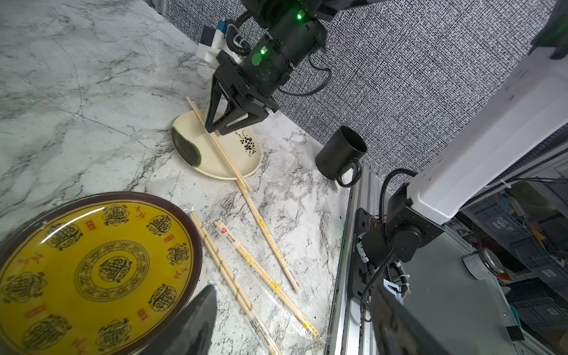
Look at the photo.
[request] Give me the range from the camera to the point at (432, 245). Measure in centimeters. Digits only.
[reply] 54.6
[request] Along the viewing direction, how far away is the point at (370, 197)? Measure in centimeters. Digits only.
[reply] 51.7
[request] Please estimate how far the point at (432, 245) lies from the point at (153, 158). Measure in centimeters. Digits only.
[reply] 67.0
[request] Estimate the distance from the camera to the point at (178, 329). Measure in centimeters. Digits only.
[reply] 7.0
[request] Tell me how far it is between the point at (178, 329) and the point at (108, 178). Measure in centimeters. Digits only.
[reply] 24.3
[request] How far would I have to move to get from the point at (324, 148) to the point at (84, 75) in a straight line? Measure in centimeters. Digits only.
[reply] 42.2
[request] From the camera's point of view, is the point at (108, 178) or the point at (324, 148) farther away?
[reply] point at (324, 148)
